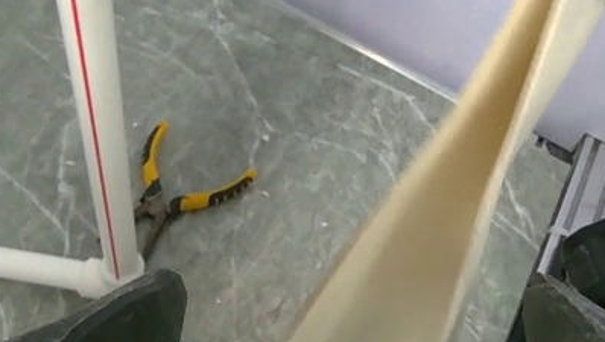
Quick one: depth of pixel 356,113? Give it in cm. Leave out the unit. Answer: 77.0
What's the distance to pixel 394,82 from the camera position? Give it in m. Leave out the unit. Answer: 0.814
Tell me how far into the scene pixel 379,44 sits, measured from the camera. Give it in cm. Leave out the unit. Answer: 89.1
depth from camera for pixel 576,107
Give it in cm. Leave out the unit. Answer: 79.9
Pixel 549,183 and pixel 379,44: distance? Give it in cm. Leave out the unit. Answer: 29.7
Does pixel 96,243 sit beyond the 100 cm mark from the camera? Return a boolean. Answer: False
